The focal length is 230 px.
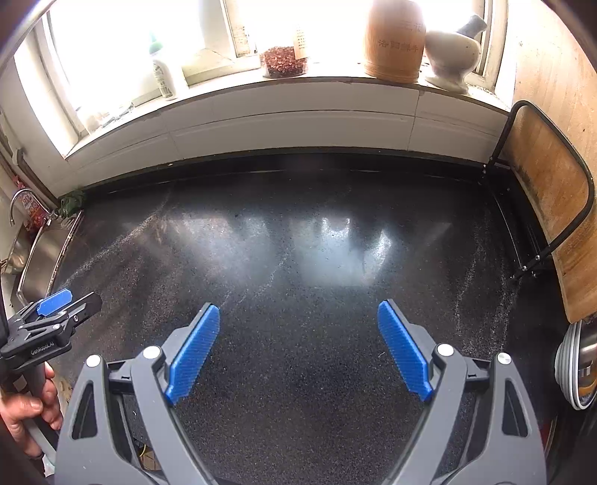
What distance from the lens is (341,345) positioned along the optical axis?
0.833 ft

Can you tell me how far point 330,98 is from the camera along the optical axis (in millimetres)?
300

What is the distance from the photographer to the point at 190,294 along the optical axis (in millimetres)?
306

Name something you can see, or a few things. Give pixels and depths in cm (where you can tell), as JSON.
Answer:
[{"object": "wooden board", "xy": [552, 208]}, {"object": "mortar", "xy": [452, 52]}, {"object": "bottle", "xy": [163, 75], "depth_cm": 26.3}, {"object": "wooden jar", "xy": [395, 40]}]

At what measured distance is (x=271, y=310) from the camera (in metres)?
0.286

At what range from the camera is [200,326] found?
3.64 inches

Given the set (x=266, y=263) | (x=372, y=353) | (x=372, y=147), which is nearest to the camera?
(x=372, y=353)

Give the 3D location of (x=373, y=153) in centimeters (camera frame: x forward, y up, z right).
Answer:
(36.7, 16.1, 12.9)

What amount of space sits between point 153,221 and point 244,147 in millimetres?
234

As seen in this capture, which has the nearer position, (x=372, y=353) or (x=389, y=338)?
(x=389, y=338)

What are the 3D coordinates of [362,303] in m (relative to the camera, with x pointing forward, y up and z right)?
(0.278, -0.074, 0.079)

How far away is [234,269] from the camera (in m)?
0.321

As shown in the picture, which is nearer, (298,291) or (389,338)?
(389,338)

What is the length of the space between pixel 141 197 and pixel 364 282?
0.509 metres

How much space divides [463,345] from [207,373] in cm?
34.0

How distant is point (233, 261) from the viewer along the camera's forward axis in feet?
1.078

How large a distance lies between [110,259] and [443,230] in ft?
2.076

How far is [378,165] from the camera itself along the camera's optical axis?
1.263ft
